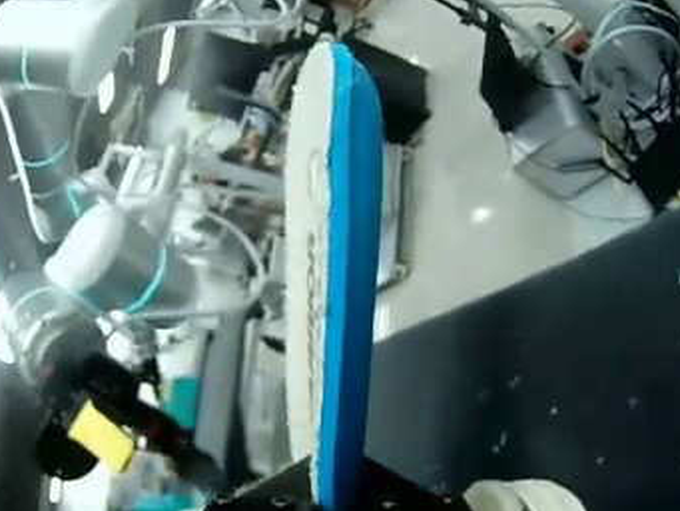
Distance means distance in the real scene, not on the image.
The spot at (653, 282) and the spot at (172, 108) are 626 centimetres apart.
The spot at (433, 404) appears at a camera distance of 31 centimetres.
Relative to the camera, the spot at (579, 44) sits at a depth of 100 centimetres.
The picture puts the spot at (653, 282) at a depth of 17 centimetres.
